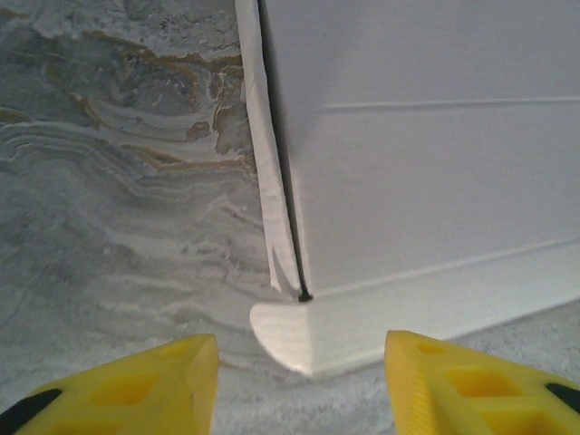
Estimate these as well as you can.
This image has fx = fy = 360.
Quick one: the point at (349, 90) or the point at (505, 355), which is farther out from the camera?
the point at (505, 355)
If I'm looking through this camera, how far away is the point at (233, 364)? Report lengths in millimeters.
142 mm
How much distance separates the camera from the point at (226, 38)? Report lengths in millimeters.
145 mm
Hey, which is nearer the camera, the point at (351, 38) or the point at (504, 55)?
the point at (351, 38)
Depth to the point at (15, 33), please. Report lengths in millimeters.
122 mm
